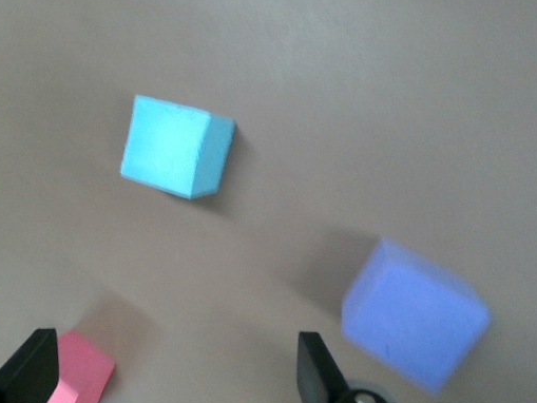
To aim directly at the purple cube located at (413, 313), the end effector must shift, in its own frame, down.
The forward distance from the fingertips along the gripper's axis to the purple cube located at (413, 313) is 7.3 cm.
